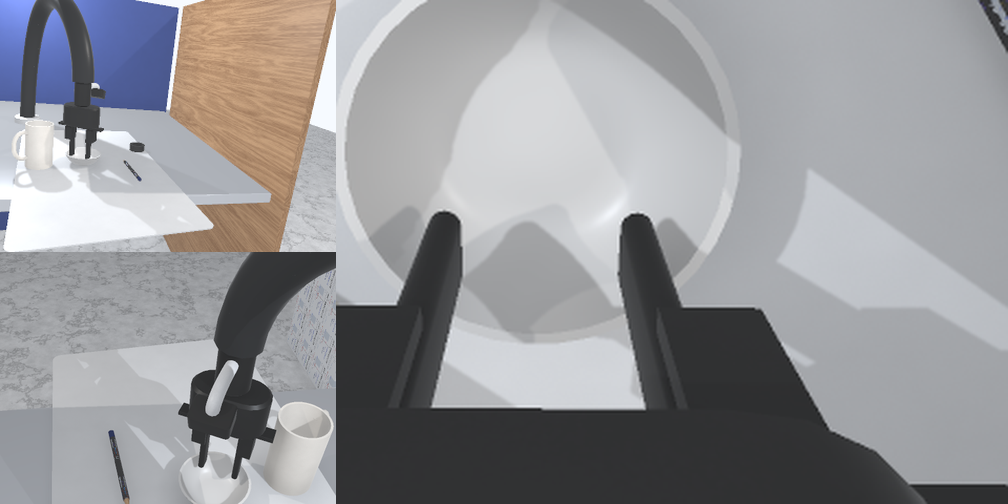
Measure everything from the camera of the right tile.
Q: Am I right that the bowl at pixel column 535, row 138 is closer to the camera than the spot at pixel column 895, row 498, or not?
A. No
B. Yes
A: A
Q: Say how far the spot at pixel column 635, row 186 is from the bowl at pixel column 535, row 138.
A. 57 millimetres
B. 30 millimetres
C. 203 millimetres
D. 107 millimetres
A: B
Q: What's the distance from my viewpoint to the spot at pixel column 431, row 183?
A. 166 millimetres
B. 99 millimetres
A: A
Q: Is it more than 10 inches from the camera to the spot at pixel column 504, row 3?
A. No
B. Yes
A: A
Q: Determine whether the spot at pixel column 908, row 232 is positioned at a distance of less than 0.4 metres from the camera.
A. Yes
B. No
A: A
